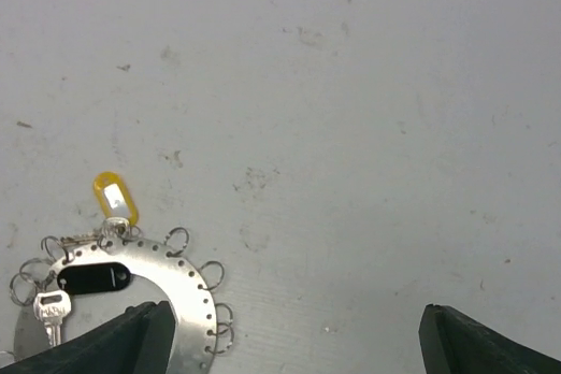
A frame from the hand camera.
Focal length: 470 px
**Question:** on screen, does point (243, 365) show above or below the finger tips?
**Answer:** below

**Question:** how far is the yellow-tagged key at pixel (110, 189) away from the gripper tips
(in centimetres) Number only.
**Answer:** 26.1

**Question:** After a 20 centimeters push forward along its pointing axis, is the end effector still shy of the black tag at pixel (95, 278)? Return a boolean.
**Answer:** false

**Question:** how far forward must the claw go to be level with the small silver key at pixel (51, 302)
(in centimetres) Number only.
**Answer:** 10.5

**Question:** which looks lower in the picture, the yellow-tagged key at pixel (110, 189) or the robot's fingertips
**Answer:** the robot's fingertips

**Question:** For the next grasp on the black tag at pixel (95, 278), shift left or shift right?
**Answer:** left

